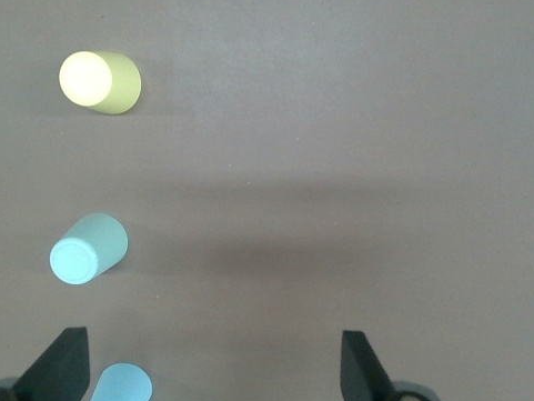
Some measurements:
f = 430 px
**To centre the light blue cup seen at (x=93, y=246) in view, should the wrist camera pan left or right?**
left

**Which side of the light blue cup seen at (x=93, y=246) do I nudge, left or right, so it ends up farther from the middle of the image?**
right

